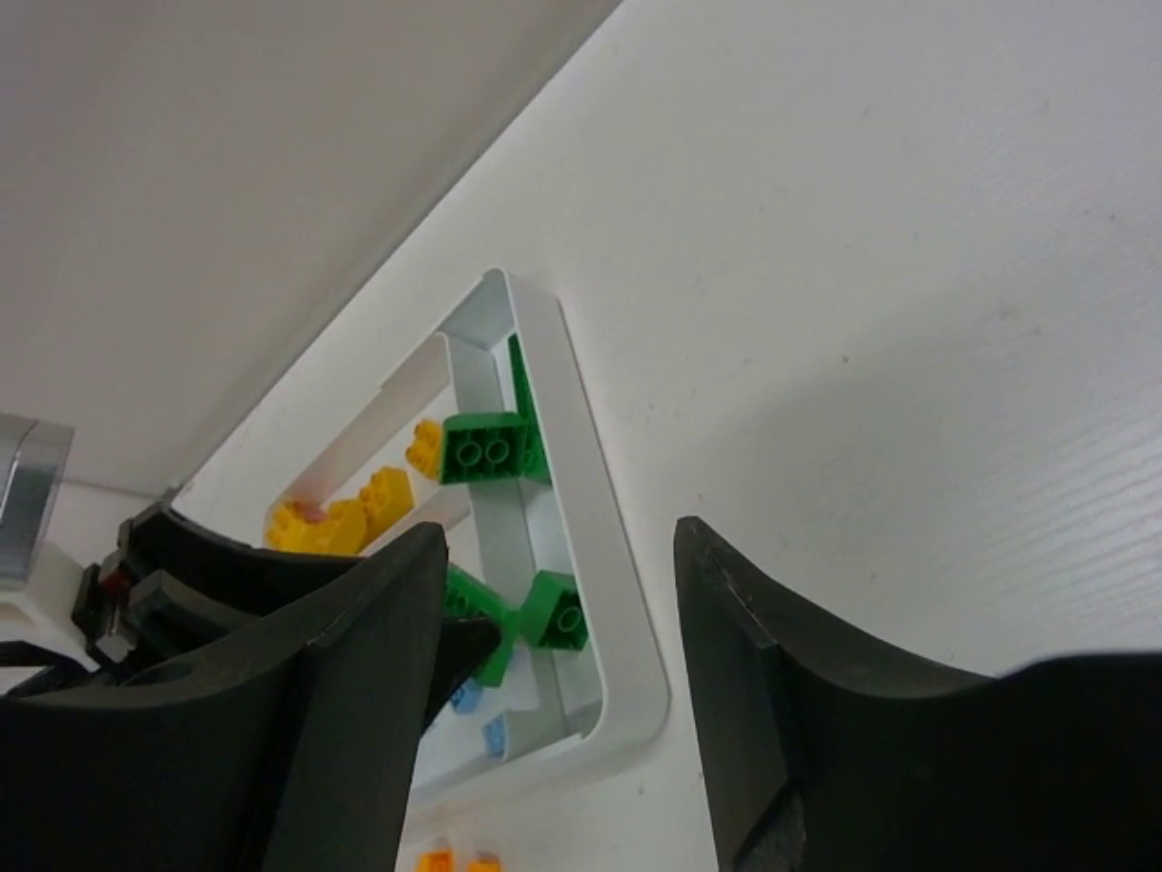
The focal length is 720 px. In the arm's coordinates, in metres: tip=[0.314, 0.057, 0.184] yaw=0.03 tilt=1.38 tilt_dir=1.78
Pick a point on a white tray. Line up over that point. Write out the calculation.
White tray: at (574, 707)
Going straight down, the gripper lands at: (894, 628)
Error right in the image ≈ -0.159 m
Error up in the image ≈ -0.016 m
Image right, in the arm's axes = (cos(yaw), sin(yaw)) = (cos(0.03), sin(0.03)) = (1.000, 0.030)
Image up, in the arm's axes = (-sin(yaw), cos(yaw)) = (-0.030, 1.000)
Move = error right · image right + error up · image up = -0.159 · (1.000, 0.030) + (-0.016) · (-0.030, 1.000) = (-0.159, -0.021) m
Target = tip + move = (0.314, 0.057) + (-0.159, -0.021) = (0.155, 0.036) m
Length of the move = √((-0.159)² + (-0.021)²) = 0.160 m
Lined up already (within 0.02 m)? 0.160 ≥ 0.02, so no
